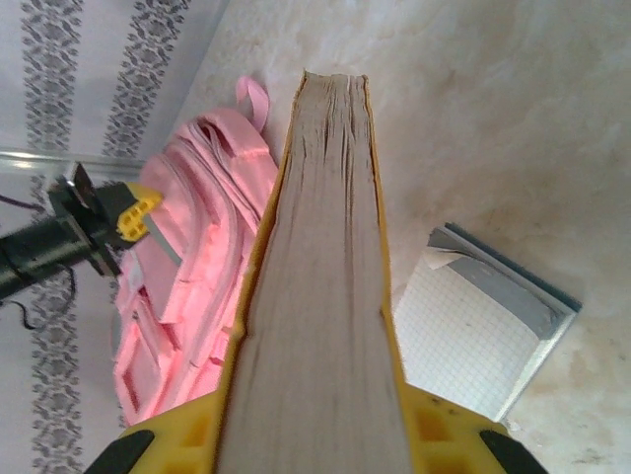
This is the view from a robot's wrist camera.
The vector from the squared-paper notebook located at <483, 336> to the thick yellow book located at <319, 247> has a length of 19.9 centimetres.
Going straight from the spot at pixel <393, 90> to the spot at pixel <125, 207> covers 29.1 centimetres.
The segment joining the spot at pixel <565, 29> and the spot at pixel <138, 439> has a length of 25.2 centimetres.
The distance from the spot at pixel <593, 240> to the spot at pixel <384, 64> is 19.7 centimetres.
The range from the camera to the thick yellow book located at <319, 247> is 7.7 centimetres.
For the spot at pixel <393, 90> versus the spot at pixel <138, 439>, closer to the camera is the spot at pixel <138, 439>.
